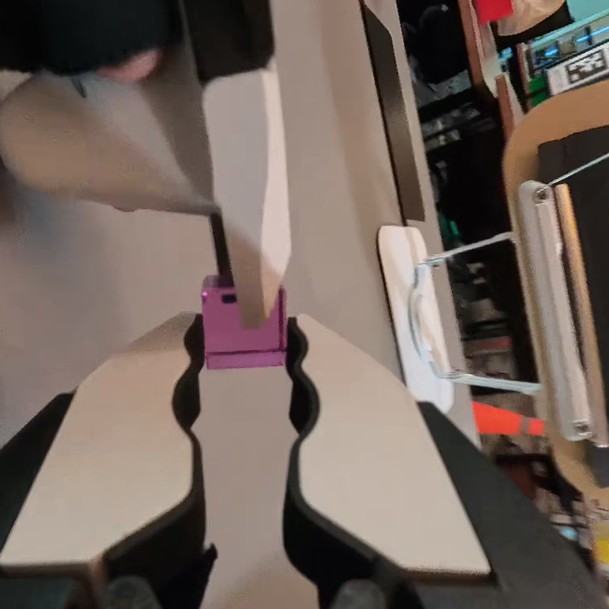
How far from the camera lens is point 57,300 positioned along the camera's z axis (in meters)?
0.161

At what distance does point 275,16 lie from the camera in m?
0.370

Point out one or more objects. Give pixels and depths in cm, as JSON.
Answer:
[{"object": "cube", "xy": [222, 342], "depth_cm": 12.8}]

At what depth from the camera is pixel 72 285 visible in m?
0.168

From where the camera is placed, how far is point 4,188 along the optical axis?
0.501ft

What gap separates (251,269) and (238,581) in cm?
18.2

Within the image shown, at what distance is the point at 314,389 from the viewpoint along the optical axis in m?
0.098

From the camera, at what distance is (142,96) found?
0.095 meters

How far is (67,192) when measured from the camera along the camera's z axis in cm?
9.5

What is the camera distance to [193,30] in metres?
0.086

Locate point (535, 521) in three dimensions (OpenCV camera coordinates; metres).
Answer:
(0.035, 0.034, 0.074)

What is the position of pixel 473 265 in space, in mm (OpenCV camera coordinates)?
(1258, -272, 3741)
